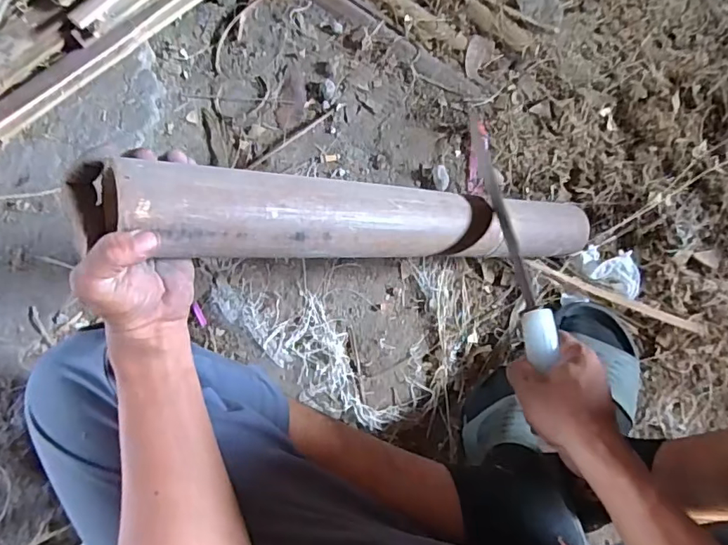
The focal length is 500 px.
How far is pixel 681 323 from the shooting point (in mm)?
698

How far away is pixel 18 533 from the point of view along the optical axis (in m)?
0.627

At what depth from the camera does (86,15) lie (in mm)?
716

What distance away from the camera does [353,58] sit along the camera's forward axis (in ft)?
2.703

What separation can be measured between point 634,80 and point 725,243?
28.7 cm

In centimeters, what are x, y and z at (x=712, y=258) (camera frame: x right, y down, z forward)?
(49.6, -2.0, 71.8)

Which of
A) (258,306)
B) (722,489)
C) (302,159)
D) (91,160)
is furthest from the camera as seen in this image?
(302,159)

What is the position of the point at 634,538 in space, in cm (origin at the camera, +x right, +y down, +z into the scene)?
(19.5, 19.2, 36.4)

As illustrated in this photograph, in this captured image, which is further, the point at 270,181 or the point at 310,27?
the point at 310,27

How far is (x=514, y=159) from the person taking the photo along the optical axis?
0.784 meters

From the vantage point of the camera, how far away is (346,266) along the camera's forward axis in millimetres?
724

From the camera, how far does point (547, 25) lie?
2.731 feet

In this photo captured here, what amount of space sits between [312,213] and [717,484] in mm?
431

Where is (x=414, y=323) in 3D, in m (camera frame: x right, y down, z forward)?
(0.071, 0.071, 0.705)

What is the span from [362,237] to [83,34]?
56.8 centimetres

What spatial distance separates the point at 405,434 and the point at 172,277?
0.403 m

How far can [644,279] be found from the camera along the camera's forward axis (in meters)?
0.718

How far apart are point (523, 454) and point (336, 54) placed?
656mm

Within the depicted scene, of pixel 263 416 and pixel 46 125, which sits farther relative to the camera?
pixel 46 125

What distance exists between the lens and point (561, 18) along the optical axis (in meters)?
0.832

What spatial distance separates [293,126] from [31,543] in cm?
65.3

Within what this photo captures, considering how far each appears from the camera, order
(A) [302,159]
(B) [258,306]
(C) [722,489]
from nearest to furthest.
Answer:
(C) [722,489] < (B) [258,306] < (A) [302,159]

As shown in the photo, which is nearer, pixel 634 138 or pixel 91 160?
pixel 91 160
